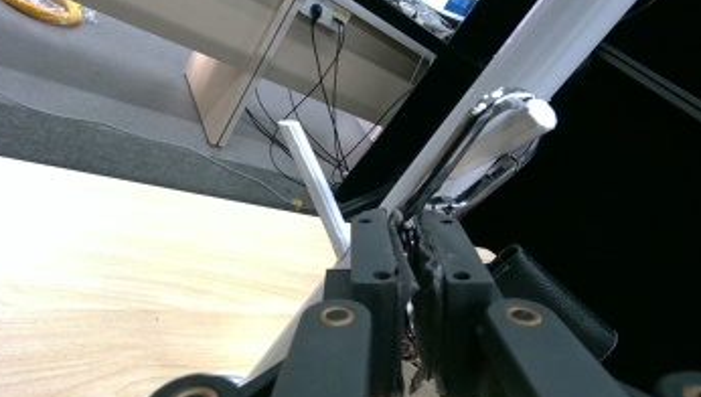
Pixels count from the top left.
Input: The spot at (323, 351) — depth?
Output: approx. 6.1 centimetres
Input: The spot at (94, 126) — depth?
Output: approx. 126.7 centimetres
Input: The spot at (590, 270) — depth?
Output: approx. 110.6 centimetres
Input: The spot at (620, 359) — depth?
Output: approx. 103.1 centimetres
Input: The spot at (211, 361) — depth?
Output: approx. 25.1 centimetres
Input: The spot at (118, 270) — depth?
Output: approx. 26.4 centimetres
